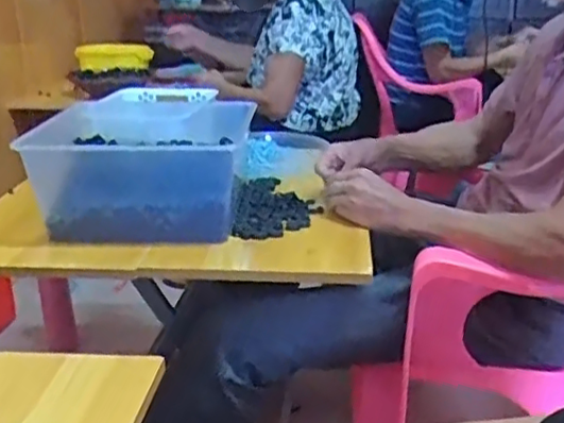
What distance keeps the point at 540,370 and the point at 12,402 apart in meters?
0.714

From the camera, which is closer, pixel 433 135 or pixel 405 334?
pixel 405 334

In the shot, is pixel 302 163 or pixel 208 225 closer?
pixel 208 225

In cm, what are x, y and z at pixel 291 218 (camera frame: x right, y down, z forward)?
(1.4, 1.0, 102.6)

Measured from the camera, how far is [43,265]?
93.5 cm

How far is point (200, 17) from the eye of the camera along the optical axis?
235.2 centimetres

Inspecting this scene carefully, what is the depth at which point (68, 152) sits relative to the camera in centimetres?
91.1

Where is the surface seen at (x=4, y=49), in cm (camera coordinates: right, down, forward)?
(-74.3, -43.5, 187.6)

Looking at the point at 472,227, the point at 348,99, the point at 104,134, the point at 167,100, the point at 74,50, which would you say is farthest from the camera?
the point at 74,50

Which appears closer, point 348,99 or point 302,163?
point 302,163

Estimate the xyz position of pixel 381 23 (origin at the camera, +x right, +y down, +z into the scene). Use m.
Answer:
(0.329, -0.618, 2.275)

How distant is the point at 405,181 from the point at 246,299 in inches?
16.26

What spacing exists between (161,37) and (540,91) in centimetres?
151.7

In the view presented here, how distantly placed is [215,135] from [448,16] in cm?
92.3

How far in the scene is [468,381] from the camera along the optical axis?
3.335 ft

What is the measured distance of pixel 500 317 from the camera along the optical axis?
0.946 meters

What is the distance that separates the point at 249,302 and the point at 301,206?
166 mm

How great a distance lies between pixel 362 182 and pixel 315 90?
812 millimetres

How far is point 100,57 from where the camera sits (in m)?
2.222

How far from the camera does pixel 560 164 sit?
94.6cm

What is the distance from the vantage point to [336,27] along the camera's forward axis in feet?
5.412

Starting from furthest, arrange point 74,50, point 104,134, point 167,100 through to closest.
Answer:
point 74,50, point 167,100, point 104,134

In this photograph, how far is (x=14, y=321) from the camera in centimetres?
184.4
